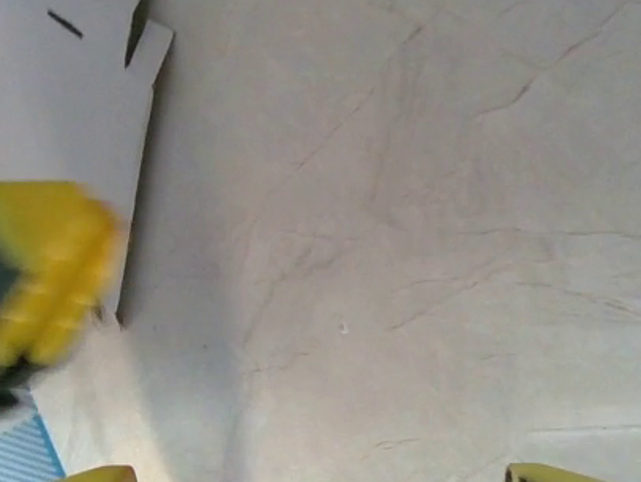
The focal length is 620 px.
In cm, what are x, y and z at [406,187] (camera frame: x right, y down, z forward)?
(4.0, -2.5, 29.4)

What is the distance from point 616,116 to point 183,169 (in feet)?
0.862

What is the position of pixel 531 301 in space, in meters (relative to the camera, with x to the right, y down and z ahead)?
(0.091, 0.026, 0.268)

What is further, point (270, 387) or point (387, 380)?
point (270, 387)

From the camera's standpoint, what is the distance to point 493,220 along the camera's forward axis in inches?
10.61

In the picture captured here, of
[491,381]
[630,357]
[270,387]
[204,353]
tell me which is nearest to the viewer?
[630,357]

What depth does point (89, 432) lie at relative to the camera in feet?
2.032

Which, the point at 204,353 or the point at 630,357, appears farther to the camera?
the point at 204,353

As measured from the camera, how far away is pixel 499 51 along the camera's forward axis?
0.250m

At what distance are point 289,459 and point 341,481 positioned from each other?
0.045 meters

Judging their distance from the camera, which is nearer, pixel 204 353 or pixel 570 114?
pixel 570 114

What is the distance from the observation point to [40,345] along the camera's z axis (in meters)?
0.221

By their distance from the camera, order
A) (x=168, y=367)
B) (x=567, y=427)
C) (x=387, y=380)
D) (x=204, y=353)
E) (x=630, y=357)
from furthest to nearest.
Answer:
(x=168, y=367) → (x=204, y=353) → (x=387, y=380) → (x=567, y=427) → (x=630, y=357)

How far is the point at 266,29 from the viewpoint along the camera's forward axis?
12.85 inches

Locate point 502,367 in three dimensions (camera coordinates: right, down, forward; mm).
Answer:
(84, 58, 285)

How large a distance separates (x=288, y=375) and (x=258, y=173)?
127 millimetres

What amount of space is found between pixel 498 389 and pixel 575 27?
15.9 cm

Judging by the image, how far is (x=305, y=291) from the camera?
0.358m

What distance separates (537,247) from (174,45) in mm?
245

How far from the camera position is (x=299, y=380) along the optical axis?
0.383 meters

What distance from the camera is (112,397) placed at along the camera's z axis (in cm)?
56.1

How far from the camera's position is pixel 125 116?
1.323ft

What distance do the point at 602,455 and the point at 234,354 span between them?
0.783ft
